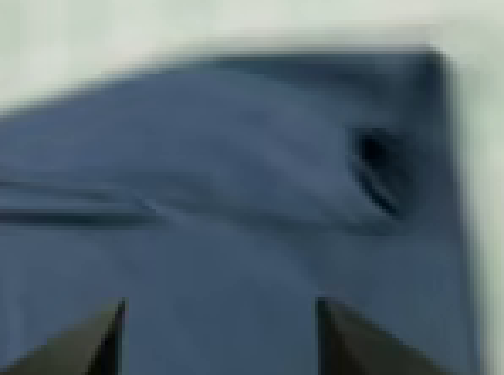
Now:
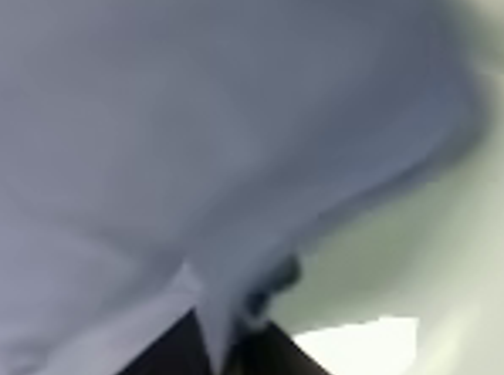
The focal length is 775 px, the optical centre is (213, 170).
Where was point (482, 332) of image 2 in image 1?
out of view
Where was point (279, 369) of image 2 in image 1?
on the gripper
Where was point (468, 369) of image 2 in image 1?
out of view
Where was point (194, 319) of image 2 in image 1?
on the gripper
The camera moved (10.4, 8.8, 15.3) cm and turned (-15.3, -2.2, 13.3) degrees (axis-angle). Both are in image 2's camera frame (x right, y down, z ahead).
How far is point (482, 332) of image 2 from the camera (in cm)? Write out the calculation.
Match in image 1: out of view, so can't triangulate
Estimated depth ≈ 20.4 cm
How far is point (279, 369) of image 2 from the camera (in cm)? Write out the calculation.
Match in image 1: it moves with the camera, so can't triangulate
Estimated depth ≈ 14.8 cm
